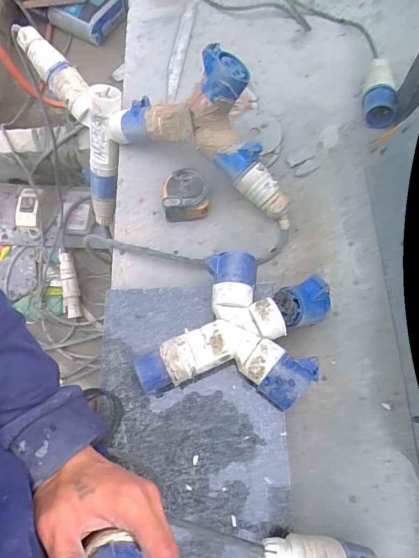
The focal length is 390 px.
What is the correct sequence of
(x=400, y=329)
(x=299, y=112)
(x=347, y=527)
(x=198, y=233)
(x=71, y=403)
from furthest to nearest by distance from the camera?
(x=299, y=112) → (x=198, y=233) → (x=400, y=329) → (x=347, y=527) → (x=71, y=403)

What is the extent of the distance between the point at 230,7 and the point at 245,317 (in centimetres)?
57.7

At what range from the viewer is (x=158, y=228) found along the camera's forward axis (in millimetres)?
580

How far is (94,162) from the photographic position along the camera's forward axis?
667mm

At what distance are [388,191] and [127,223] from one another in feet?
1.210

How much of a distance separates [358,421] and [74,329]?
39.04 inches

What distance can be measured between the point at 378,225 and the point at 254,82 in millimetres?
311

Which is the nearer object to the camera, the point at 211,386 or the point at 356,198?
the point at 211,386

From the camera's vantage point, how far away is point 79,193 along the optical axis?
1382mm

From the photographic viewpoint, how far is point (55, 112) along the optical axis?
4.923 feet

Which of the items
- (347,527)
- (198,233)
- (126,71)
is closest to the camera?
(347,527)

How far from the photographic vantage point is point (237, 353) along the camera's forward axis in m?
0.438

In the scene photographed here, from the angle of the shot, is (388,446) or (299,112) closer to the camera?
(388,446)

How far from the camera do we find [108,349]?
19.29 inches

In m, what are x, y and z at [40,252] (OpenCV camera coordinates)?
(-0.569, -0.089, 1.322)

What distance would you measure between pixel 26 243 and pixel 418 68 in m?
1.214

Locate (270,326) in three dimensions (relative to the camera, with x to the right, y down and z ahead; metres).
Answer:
(0.068, 0.053, 0.437)

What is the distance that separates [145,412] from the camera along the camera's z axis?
1.509 ft

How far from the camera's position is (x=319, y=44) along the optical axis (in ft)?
2.174

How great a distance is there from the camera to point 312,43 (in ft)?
2.178

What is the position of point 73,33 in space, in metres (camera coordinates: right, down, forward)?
(-0.549, -0.991, 1.587)

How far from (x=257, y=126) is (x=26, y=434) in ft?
1.712

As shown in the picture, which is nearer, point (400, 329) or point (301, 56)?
point (400, 329)
